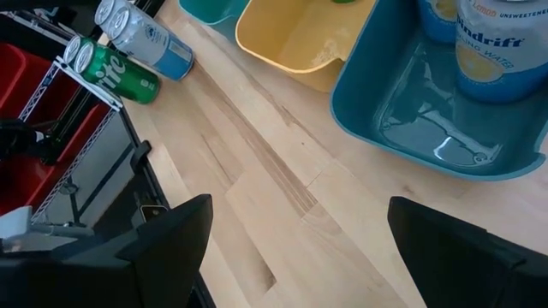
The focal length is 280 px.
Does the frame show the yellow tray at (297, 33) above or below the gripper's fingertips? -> The yellow tray at (297, 33) appears above the gripper's fingertips in the frame.
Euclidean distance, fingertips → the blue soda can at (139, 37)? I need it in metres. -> 0.403 m in a straight line.
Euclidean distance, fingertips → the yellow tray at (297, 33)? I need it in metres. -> 0.317 m in a straight line.
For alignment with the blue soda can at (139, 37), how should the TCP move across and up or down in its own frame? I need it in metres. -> It's 0.207 m left and 0.077 m up in the gripper's frame.
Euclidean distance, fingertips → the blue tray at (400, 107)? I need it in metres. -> 0.213 m in a straight line.
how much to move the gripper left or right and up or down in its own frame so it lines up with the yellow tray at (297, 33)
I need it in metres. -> The in-plane displacement from the gripper axis to the yellow tray at (297, 33) amounts to 0.019 m right and 0.079 m up.
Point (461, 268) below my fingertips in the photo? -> Yes.
